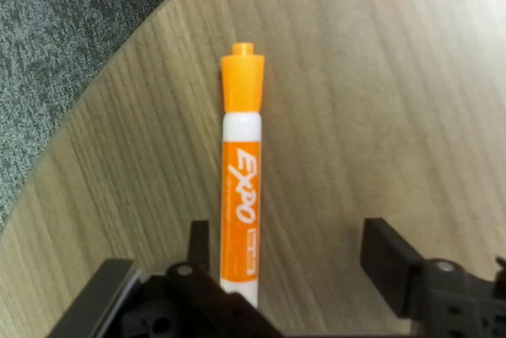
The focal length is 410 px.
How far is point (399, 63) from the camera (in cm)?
16.3
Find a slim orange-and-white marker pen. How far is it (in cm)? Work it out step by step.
Position in the image: (242, 64)
Opposite edges: (222, 174), (259, 174)
Size in pixels = 259 - 222 = 37 px
True size ≈ 1.7 cm
Depth = focal length × true size / size in pixels = 410 × 1.7 / 37 = 18.8 cm
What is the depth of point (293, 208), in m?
0.188
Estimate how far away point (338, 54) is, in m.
0.171
